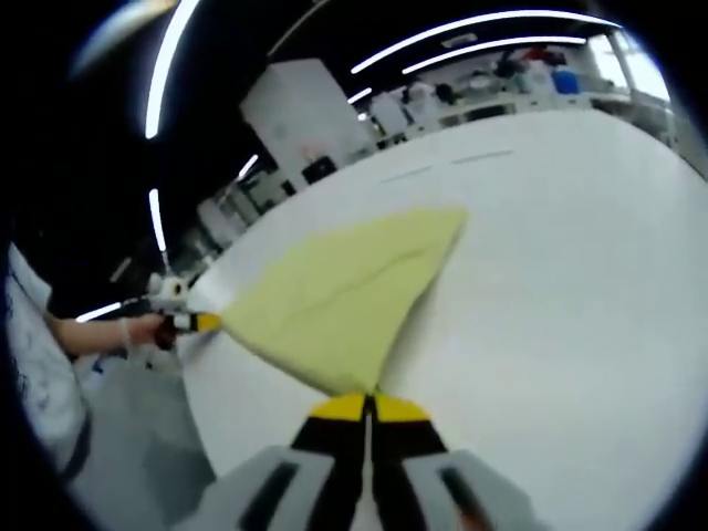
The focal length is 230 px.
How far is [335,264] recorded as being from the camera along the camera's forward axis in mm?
268

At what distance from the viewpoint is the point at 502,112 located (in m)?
1.971

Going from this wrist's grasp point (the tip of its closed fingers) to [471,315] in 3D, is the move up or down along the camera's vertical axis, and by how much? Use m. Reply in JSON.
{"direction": "up", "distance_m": 0.036}

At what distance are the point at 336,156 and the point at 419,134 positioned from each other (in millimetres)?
1161

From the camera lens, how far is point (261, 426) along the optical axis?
5.86 inches

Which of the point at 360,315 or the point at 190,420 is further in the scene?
the point at 190,420

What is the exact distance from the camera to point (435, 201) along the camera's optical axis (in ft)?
0.948

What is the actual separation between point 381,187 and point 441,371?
44.4 cm

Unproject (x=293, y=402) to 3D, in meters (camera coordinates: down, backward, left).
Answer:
(0.090, -0.156, 0.055)

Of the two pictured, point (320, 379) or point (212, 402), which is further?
point (212, 402)

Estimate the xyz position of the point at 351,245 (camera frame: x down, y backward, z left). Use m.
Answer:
(-0.052, -0.298, 0.018)

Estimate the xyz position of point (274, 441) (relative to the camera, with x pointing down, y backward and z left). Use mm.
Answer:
(115, -132, 66)

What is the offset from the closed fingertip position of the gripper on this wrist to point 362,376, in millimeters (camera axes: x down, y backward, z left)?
(-1, -3, 13)

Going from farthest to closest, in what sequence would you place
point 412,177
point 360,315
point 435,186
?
point 412,177 > point 435,186 > point 360,315

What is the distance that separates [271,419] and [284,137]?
3.453 meters

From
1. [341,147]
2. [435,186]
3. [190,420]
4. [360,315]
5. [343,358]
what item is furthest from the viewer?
[341,147]

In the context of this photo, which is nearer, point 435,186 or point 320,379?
point 320,379

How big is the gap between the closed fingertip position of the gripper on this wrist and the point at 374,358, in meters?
0.015

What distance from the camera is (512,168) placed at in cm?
25.6

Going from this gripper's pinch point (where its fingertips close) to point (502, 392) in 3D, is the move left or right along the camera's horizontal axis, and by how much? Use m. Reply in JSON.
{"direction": "right", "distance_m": 0.057}

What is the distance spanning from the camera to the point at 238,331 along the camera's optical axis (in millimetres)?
294

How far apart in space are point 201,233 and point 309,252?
19.778 feet

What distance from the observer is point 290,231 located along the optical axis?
611 millimetres

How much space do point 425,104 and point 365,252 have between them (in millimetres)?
2431

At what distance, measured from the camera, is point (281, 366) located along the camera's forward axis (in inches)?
7.54

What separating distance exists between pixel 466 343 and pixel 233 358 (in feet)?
0.881

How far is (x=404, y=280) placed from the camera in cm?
17.5
